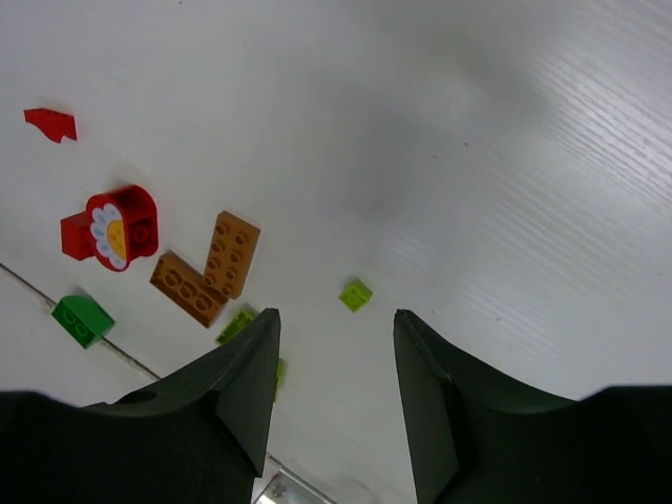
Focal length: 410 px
For the red lego at x=57, y=125, the width is 20 millimetres.
For the small green brick at x=80, y=315, the width is 51 millimetres.
Weighing the red lego at x=57, y=125 against the small green brick at x=80, y=315 for camera distance, the nearer is the red lego.
